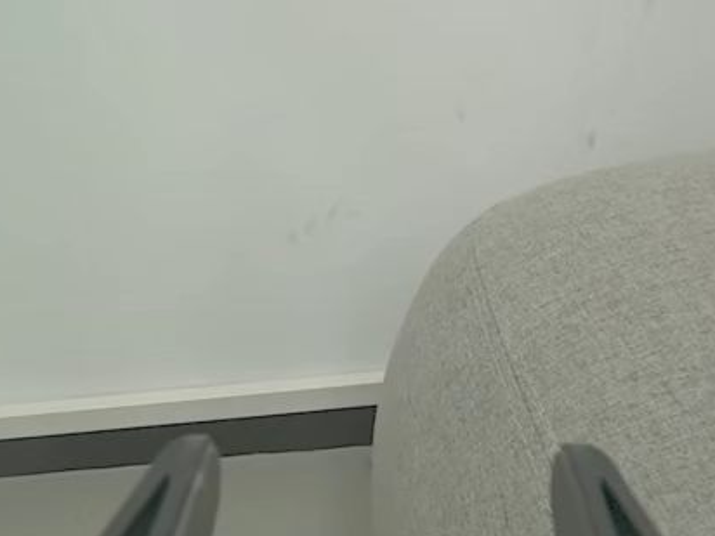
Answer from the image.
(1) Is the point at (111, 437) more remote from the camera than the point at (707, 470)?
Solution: Yes.
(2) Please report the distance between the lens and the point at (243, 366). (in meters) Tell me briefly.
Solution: Estimated at 0.663 metres.
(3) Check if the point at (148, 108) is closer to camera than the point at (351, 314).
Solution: Yes.
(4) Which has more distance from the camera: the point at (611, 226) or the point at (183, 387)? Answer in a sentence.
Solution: The more distant is the point at (183, 387).
